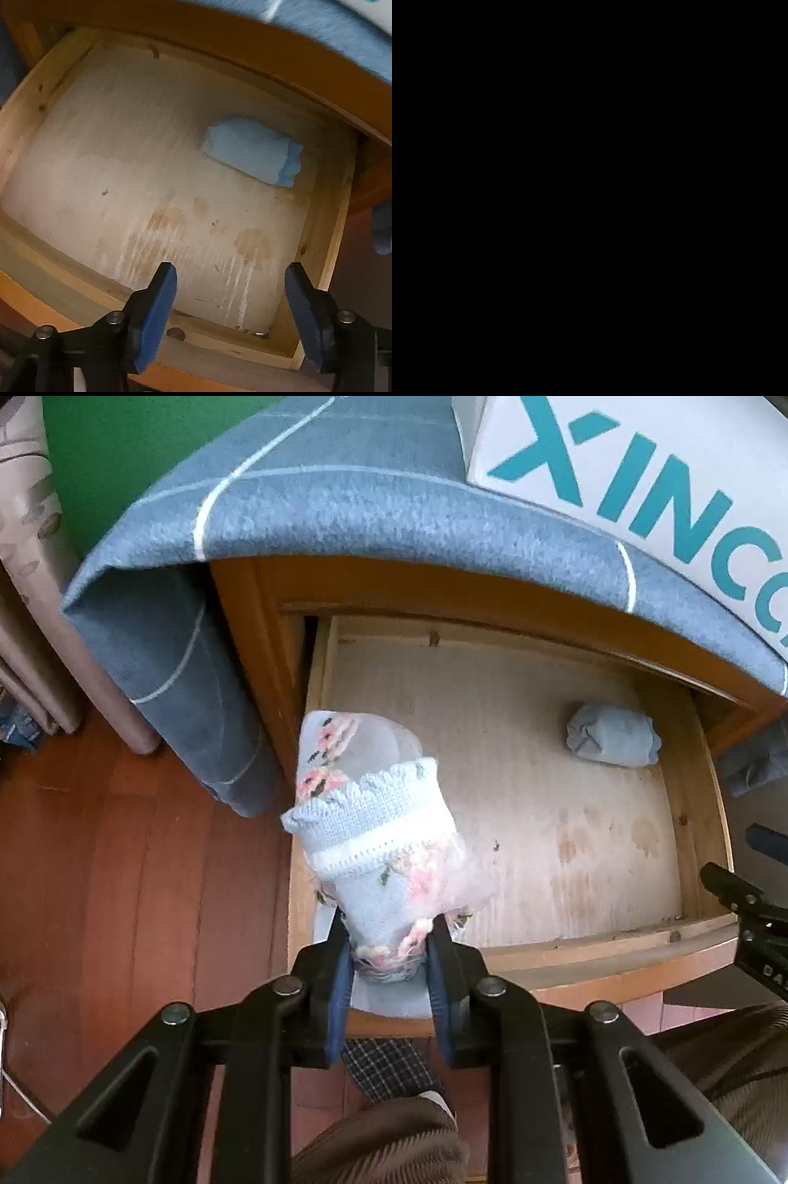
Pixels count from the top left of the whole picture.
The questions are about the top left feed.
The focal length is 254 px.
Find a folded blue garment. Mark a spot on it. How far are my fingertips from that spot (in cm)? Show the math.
Where the fingertips would meet: at (233, 272), depth ≈ 12.9 cm
Folded blue garment: at (253, 154), depth ≈ 23.3 cm
Forward = object depth - fingertip depth = 23.3 - 12.9 = 10.4 cm
Right of the fingertips ≈ 2.0 cm
Down from the fingertips ≈ -8.2 cm
Straight-line distance = sqrt(forward^2 + right^2 + down^2) = sqrt(10.4^2 + 2.0^2 + (-8.2)^2) = 13.4 cm
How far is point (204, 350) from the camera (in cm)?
14.4
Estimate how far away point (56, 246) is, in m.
0.206
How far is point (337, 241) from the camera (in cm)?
19.5
